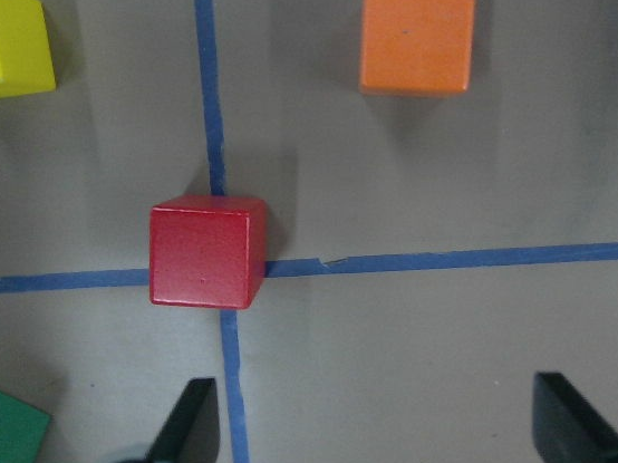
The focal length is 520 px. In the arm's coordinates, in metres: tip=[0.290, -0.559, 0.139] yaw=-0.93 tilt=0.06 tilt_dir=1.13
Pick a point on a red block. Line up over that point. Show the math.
Red block: at (209, 249)
Going straight down, the gripper lands at: (361, 284)
Gap right in the picture ≈ -0.074 m
Gap up in the picture ≈ 0.030 m
Picture right, in the arm's axes = (cos(yaw), sin(yaw)) = (cos(-0.93), sin(-0.93)) = (0.598, -0.802)
Picture up, in the arm's axes = (-sin(yaw), cos(yaw)) = (0.802, 0.598)
Move = gap right · picture right + gap up · picture up = -0.074 · (0.598, -0.802) + 0.030 · (0.802, 0.598) = (-0.020, 0.077) m
Target = tip + move = (0.290, -0.559) + (-0.020, 0.077) = (0.270, -0.482) m
Length of the move = √((-0.020)² + 0.077²) = 0.080 m
Lined up already (within 0.02 m)? 0.080 ≥ 0.02, so no
